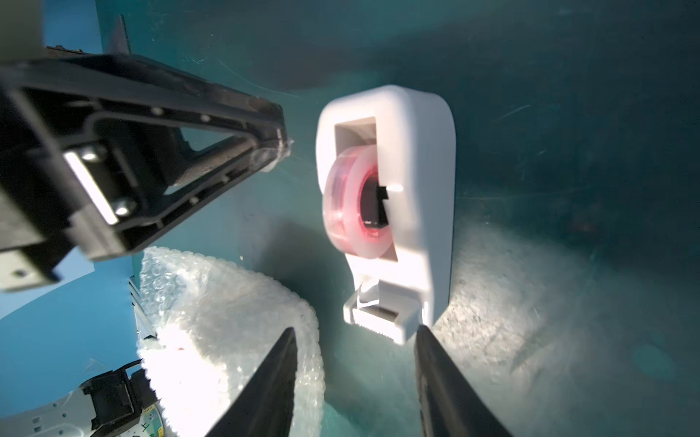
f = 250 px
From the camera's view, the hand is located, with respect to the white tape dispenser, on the left.
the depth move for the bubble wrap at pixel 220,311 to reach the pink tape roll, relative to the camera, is closer
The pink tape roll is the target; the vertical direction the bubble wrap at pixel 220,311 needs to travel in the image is up.
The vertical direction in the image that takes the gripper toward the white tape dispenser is up.
